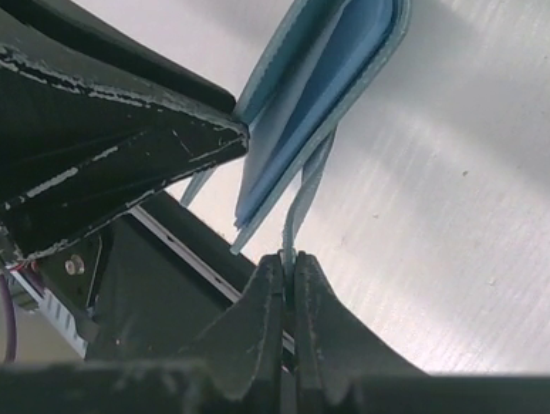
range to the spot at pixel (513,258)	21.5 centimeters
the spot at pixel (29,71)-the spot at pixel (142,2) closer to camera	The spot at pixel (29,71)
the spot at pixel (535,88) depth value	19.7 centimeters
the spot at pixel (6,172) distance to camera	14.6 centimeters
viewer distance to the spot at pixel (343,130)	24.5 centimeters
